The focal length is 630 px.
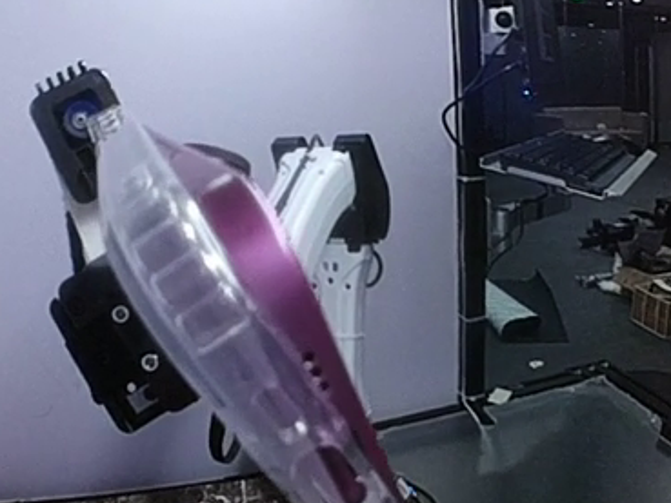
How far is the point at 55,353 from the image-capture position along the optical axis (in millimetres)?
765

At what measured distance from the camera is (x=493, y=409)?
91.5 cm

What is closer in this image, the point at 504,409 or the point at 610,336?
the point at 504,409

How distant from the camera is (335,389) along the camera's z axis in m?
0.071

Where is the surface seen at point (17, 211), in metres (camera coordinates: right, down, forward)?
(-0.399, -0.048, 0.713)

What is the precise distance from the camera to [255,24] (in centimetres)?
72.4

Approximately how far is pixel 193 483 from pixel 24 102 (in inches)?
21.07

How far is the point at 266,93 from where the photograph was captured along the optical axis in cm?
75.0

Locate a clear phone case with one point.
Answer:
(179, 260)

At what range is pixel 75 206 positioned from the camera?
0.815 feet

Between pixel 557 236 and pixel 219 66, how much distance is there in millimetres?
4194

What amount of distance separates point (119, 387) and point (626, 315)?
335.3 cm

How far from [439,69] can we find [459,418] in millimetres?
506

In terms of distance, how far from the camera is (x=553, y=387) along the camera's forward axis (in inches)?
37.57

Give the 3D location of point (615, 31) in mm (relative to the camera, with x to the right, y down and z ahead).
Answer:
(2105, -1662, 4185)

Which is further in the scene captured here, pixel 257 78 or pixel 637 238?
pixel 637 238

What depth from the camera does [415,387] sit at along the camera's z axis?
0.911 m

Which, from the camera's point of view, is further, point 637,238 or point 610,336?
point 637,238
